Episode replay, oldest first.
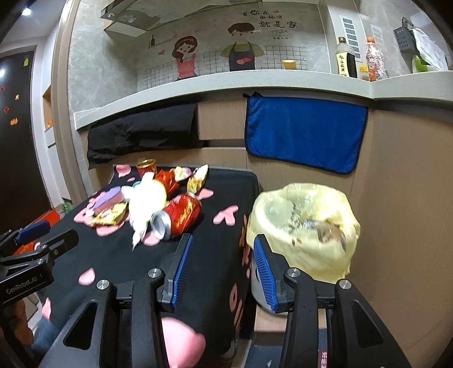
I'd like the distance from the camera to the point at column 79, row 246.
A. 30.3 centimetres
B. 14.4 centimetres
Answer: A
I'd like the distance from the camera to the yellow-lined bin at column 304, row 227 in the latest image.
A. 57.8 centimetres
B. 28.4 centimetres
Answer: B
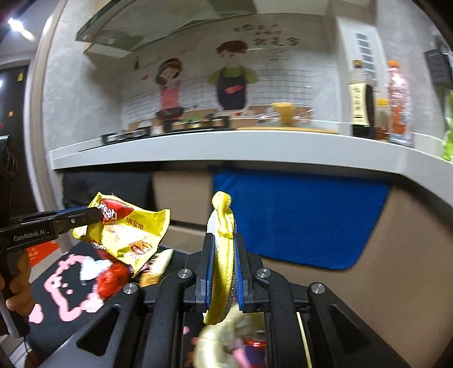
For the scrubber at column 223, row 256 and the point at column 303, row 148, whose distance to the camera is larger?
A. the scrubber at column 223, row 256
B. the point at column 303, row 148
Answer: B
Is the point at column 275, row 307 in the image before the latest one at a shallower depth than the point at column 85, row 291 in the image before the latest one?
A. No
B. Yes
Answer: B
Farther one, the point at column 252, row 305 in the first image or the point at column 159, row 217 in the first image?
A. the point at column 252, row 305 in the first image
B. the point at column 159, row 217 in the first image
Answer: A
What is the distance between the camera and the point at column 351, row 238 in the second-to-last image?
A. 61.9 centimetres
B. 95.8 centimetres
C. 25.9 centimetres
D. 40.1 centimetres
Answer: C
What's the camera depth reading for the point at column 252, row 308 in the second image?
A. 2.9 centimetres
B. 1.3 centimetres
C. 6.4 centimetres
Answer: C
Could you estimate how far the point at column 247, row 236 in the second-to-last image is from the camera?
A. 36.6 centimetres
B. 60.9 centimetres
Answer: A
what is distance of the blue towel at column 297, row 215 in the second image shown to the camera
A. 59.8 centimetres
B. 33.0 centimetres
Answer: B
